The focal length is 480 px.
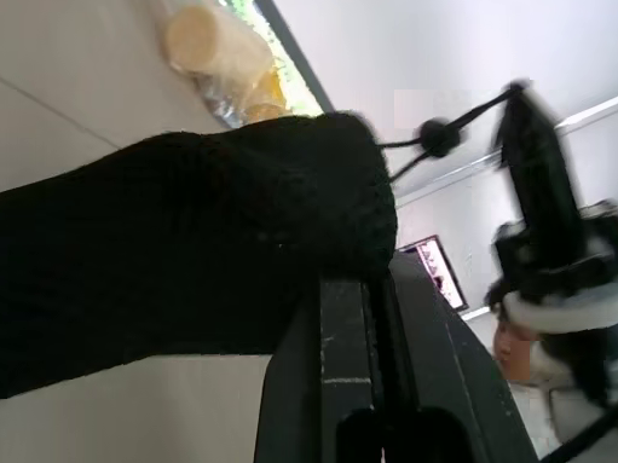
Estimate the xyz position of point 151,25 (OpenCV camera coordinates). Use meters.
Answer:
(-0.136, -0.178, 0.411)

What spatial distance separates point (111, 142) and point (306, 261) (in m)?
0.227

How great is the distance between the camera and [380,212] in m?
0.086

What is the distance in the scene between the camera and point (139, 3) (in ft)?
1.331

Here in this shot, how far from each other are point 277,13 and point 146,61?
0.536 m

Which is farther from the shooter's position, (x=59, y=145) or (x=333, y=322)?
(x=59, y=145)

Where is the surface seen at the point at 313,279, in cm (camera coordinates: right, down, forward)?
(0.1, 0.8, 8.3)

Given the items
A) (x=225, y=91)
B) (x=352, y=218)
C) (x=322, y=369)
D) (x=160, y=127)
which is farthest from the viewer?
(x=225, y=91)

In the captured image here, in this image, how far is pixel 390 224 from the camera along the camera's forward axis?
0.086 meters

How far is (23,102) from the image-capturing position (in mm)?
216

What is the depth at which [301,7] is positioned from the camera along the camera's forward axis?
84.3 centimetres

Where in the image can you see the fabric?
(173, 262)

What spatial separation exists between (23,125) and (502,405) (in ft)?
0.730

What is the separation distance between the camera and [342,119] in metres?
0.128

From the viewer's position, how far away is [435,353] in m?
0.065

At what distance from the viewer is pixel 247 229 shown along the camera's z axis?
86mm

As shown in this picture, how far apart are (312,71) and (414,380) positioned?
982 mm

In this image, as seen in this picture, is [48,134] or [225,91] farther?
[225,91]
